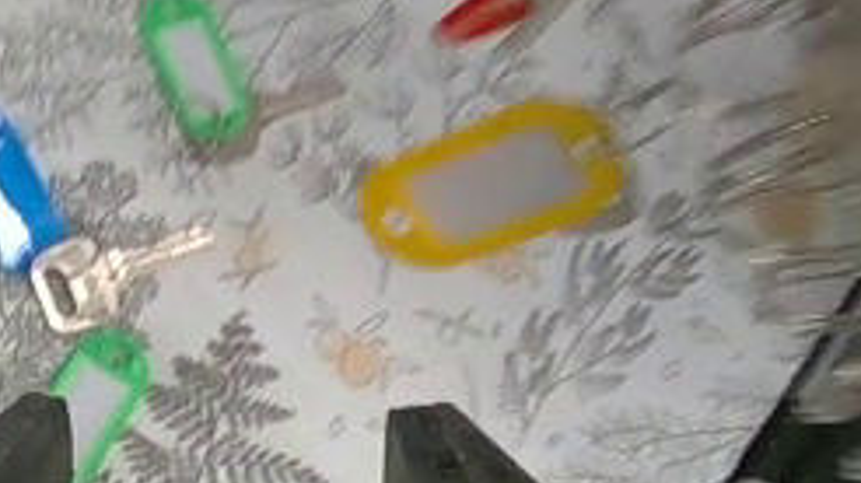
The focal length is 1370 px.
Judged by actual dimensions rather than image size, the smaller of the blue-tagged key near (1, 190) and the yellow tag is the blue-tagged key.
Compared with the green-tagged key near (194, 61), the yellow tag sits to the right in the photo.
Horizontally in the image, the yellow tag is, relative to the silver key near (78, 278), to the right.
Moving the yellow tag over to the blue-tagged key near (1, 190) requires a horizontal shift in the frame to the left.
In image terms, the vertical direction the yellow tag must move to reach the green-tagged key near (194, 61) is up.
